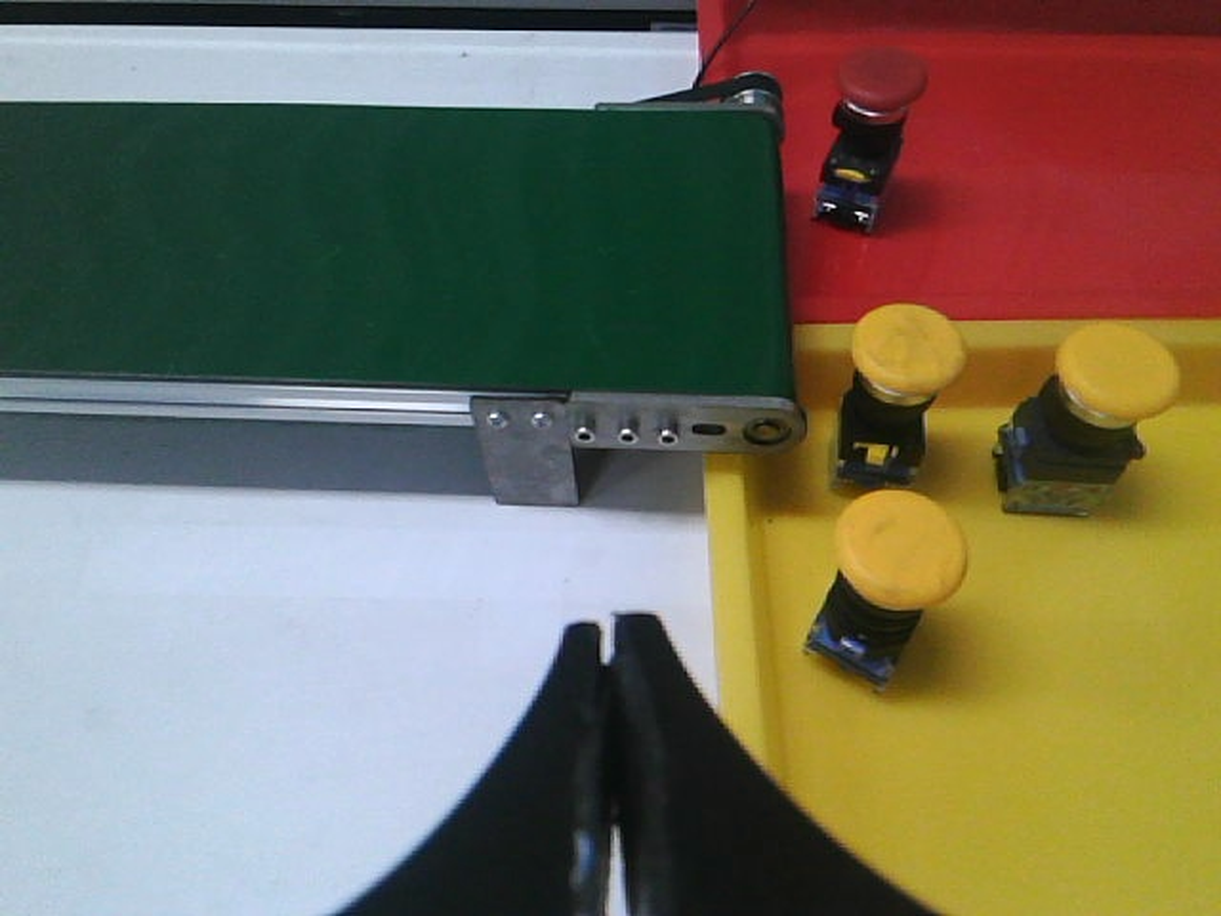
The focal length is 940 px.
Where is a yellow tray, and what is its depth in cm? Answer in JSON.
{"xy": [1033, 771], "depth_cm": 30.8}
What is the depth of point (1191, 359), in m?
0.375
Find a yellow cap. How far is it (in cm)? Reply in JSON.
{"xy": [901, 552], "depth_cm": 27.1}
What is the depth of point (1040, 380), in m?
0.382
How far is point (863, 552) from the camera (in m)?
0.271
